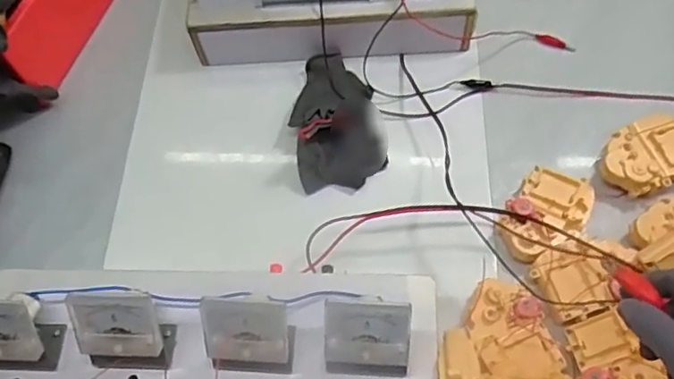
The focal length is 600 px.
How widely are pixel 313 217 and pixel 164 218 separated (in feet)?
0.537

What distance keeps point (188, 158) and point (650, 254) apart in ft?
1.565

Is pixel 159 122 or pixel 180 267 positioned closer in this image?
pixel 180 267

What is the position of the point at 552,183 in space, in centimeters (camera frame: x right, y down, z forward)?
(21.5, -0.6, 60.0)

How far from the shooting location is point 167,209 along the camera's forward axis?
2.144 ft

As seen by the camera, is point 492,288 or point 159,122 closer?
point 492,288

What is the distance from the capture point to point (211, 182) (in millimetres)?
670

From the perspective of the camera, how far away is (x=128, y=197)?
0.661 meters

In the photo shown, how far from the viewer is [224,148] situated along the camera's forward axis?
2.258 ft

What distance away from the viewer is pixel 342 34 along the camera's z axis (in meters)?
0.706

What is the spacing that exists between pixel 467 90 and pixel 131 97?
1.295 ft

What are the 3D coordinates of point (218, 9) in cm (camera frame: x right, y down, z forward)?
(-13.2, -20.1, 67.3)

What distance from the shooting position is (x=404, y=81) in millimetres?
694

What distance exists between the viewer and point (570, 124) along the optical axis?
663mm

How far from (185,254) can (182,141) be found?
0.454ft

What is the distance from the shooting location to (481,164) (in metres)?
0.653

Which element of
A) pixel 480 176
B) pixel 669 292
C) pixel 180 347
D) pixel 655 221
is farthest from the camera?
pixel 480 176

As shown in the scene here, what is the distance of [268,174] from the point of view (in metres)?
0.662

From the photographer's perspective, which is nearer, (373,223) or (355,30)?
(373,223)

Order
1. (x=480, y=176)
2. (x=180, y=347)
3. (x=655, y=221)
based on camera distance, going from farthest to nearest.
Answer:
(x=480, y=176), (x=655, y=221), (x=180, y=347)

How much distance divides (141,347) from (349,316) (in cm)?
16.6

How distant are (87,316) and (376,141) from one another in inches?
13.23

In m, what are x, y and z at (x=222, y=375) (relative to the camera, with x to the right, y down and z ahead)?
(-0.094, 0.152, 0.491)
